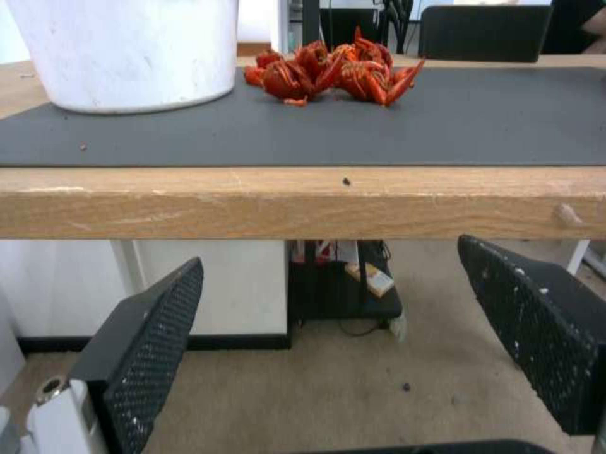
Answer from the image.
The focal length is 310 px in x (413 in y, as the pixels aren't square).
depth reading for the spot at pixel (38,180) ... 169 millimeters.
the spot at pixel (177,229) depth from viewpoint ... 164 millimeters.
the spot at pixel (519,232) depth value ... 160 millimeters.
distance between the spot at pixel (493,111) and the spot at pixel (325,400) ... 835 millimeters.
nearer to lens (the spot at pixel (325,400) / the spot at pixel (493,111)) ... The spot at pixel (493,111).
